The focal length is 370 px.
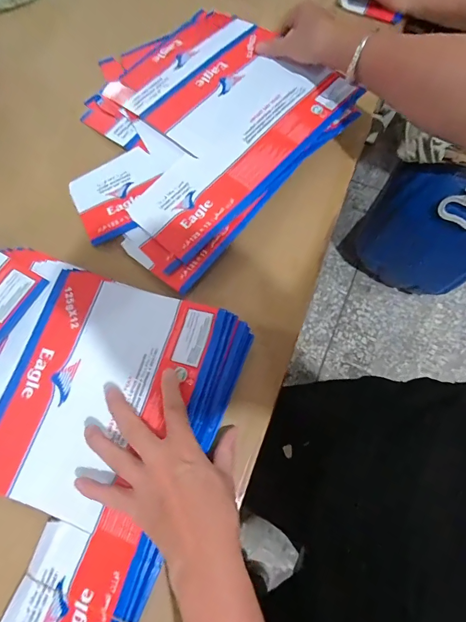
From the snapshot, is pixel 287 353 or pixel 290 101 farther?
pixel 290 101

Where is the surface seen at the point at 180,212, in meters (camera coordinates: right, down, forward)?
(-0.063, -0.119, 0.447)

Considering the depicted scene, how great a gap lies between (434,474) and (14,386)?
1.466 ft

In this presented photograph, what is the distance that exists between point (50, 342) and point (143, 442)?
0.562 ft

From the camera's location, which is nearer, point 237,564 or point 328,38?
point 237,564

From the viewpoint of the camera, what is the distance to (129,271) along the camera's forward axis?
0.436m

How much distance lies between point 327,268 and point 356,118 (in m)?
0.792

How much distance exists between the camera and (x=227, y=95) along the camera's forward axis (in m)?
0.502

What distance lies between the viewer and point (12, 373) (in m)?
0.401

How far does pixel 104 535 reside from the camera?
32.6 centimetres

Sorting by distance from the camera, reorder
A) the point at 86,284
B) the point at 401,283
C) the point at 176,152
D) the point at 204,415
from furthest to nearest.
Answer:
the point at 401,283, the point at 176,152, the point at 86,284, the point at 204,415

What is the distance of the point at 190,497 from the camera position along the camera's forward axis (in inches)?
11.45

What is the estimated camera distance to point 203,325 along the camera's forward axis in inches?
15.22

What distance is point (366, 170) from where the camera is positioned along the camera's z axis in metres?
1.407

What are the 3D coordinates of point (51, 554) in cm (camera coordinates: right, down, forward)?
(-16.1, 21.6, 32.9)

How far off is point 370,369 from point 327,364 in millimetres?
133

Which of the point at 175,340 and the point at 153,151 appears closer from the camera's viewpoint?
the point at 175,340

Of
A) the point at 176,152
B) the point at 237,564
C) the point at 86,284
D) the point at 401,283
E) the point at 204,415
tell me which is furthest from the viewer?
the point at 401,283

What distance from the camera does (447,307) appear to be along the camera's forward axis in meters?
1.240

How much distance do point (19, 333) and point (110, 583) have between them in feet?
0.860

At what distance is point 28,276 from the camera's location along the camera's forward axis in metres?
0.424

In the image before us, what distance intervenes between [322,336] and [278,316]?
794mm

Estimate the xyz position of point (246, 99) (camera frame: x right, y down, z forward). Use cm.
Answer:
(1.8, -28.4, 50.0)
